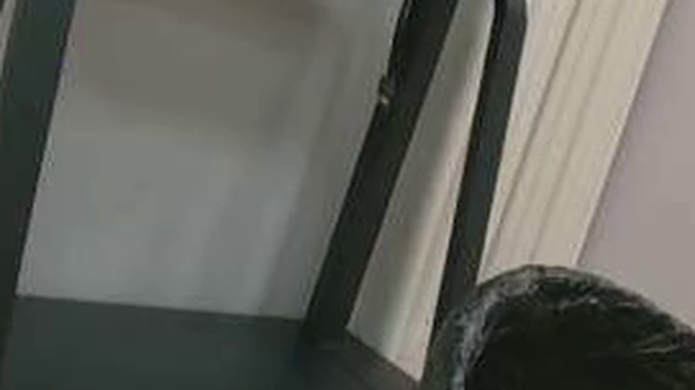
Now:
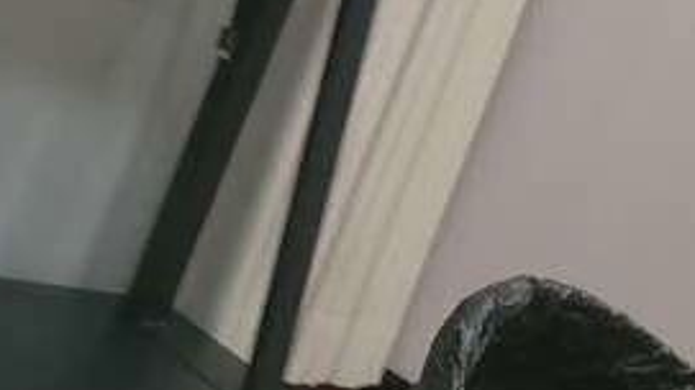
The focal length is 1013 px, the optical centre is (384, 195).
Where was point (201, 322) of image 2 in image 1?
[372, 342]
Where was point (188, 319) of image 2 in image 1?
[360, 340]
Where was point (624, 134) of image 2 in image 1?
out of view
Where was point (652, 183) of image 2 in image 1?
out of view
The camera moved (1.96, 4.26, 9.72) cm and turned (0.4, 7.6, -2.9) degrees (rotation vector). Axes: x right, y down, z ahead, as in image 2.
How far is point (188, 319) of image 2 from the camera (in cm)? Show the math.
Same point in image 1: (360, 340)
Lens distortion: small
Corrected for the turn = (360, 340) rotated by (-0.4, -7.6, 2.9) degrees = (217, 344)
Disparity in x = 217 - 188 = 29 px
Pixels from centre = 217 - 384 = -167 px
Depth = (focal length * move right - pixels from centre * move ahead) / disparity = (1013 * 1.96 - (-167) * 9.72) / 29 = (1985.48 - (-1623.24)) / 29 = 3608.72 / 29 = 124.4 cm
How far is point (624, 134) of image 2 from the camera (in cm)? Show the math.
Same point in image 1: out of view, so can't triangulate
Estimated depth ~ 136.6 cm
